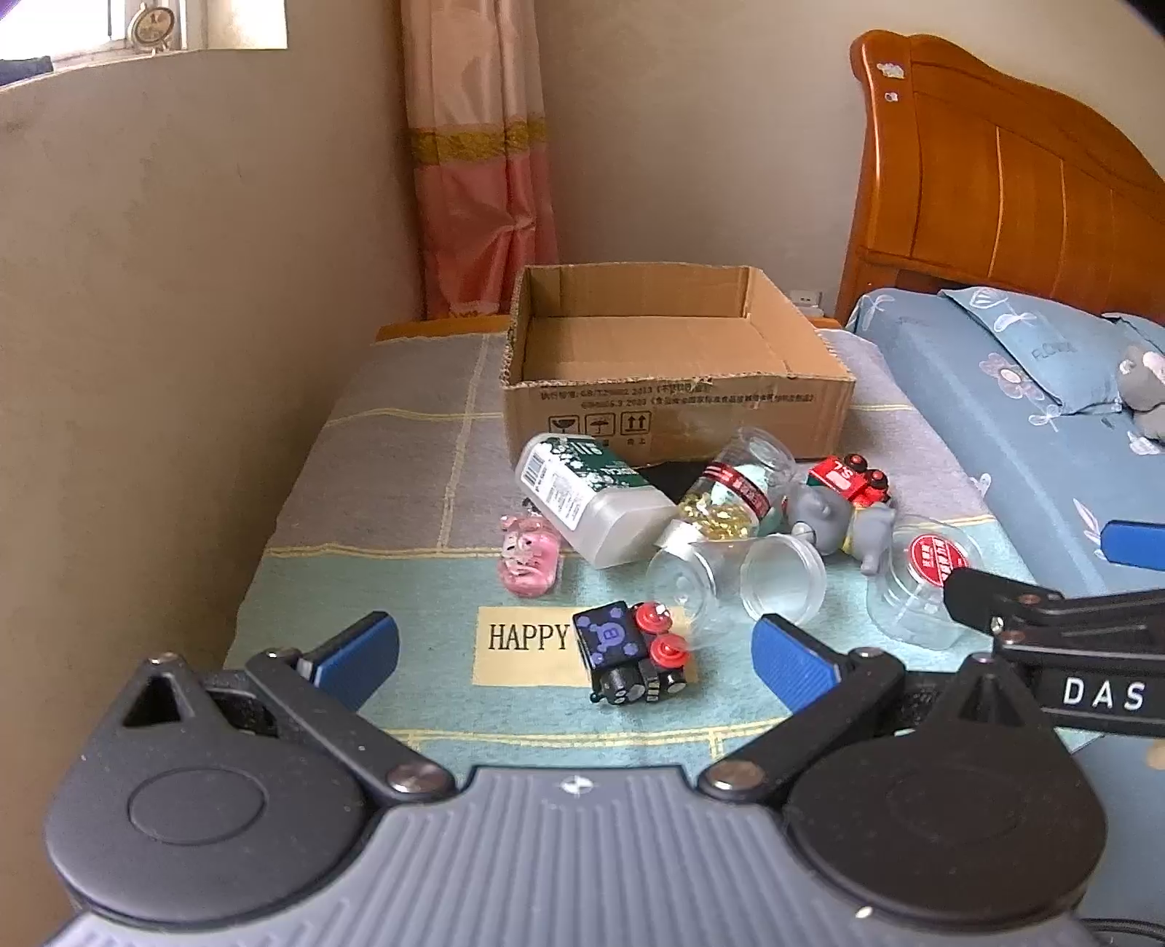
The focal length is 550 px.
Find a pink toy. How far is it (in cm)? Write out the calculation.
Position in the image: (530, 556)
Edge pixels: (526, 597), (533, 511)
Span in pixels = sqrt((533 - 526)^2 + (597 - 511)^2) = 86 px
Actual span ≈ 5.3 cm
Depth = focal length * actual span / span in pixels = 550 * 5.3 / 86 = 33.9 cm
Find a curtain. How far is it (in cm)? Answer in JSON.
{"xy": [481, 168], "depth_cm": 74.5}
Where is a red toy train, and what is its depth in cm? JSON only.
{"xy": [849, 478], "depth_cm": 34.8}
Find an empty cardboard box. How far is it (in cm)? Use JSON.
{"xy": [678, 394], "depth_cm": 35.1}
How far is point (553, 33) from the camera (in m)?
0.829
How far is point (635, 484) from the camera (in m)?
0.324
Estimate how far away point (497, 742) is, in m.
0.247
